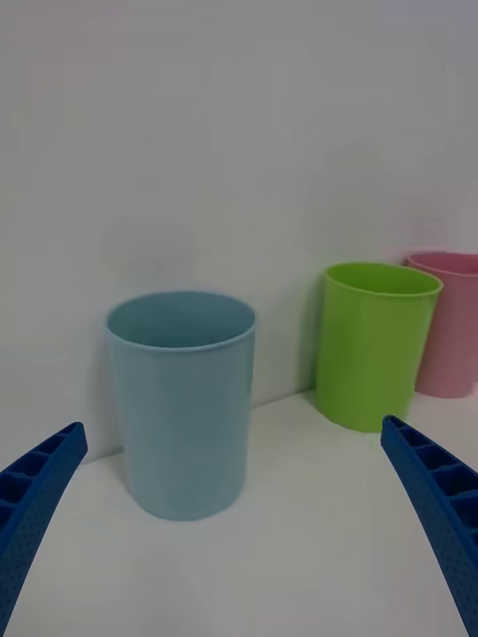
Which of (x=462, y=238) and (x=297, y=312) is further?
(x=462, y=238)

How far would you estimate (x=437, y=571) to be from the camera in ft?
1.278

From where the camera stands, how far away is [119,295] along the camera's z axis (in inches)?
18.53

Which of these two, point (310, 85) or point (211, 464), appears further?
point (310, 85)

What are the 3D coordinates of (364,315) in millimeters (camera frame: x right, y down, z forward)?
(170, -7, 522)

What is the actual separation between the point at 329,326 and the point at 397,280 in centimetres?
14.9

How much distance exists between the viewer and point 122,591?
0.367 metres

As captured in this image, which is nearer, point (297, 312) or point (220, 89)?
point (220, 89)

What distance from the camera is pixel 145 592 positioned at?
0.368m

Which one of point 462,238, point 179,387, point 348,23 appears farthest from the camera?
point 462,238

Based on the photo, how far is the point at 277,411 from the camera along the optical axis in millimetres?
634

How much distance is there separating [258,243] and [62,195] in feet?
0.826

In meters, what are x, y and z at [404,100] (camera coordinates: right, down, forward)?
(0.246, -0.325, 0.571)

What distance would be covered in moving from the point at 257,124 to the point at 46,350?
370 millimetres

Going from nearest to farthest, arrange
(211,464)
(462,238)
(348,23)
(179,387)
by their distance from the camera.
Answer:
(179,387)
(211,464)
(348,23)
(462,238)

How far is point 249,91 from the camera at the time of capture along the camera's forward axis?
460mm

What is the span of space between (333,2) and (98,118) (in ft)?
1.061

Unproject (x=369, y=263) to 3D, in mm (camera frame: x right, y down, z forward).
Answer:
(215, -93, 634)

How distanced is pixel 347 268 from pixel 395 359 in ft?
0.547

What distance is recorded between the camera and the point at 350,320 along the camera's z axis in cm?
53.9

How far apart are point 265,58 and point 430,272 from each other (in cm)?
39.4

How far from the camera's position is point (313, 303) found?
629 mm

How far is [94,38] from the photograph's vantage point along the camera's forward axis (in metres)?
0.374
